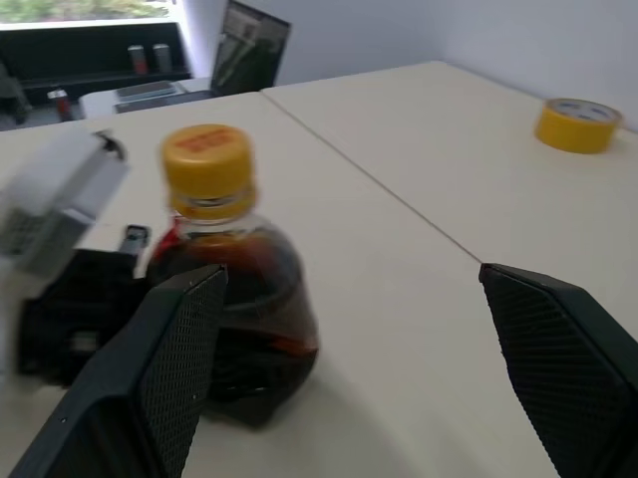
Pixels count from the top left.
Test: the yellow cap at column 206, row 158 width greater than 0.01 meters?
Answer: Yes
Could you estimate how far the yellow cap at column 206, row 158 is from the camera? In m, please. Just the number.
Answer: 0.119
